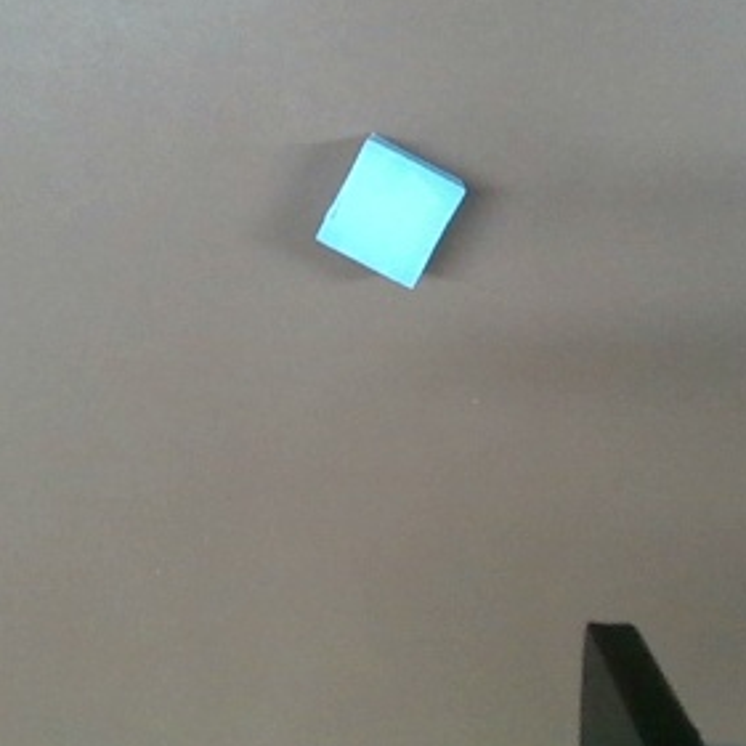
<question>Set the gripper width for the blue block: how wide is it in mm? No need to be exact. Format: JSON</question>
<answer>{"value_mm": 57}</answer>
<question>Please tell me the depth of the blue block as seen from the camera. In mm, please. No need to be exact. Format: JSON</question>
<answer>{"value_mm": 553}</answer>
